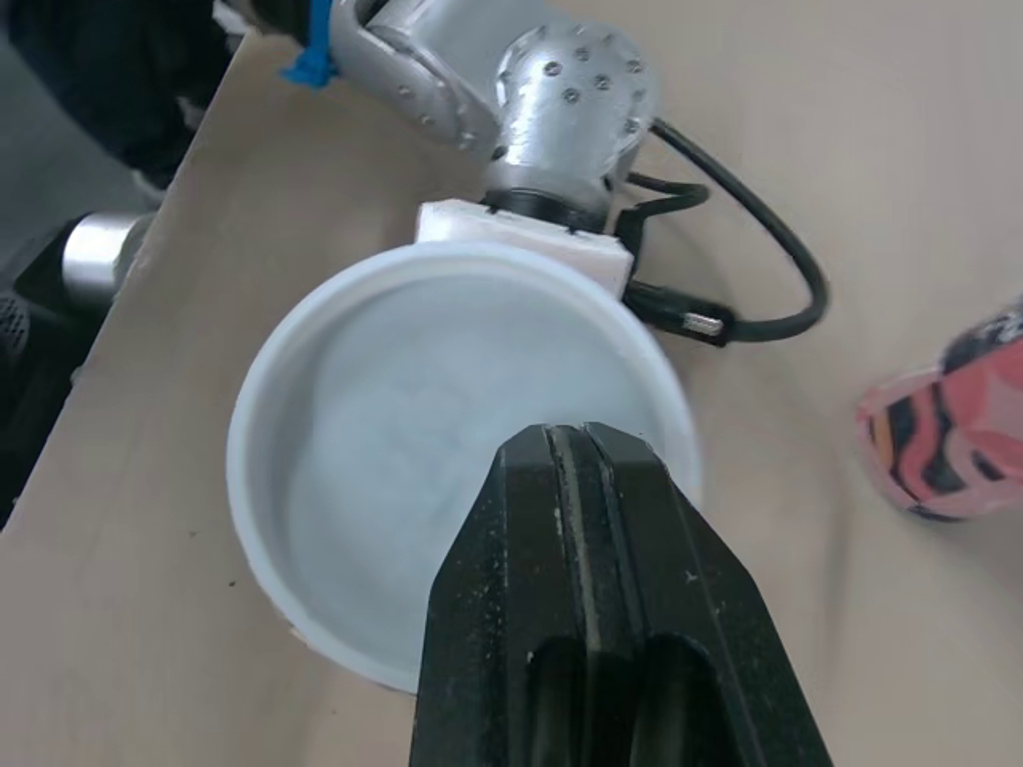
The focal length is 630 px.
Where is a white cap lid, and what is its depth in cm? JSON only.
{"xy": [432, 481], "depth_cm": 10.6}
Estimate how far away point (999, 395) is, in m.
0.197
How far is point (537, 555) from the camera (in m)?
0.062
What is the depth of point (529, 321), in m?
0.101
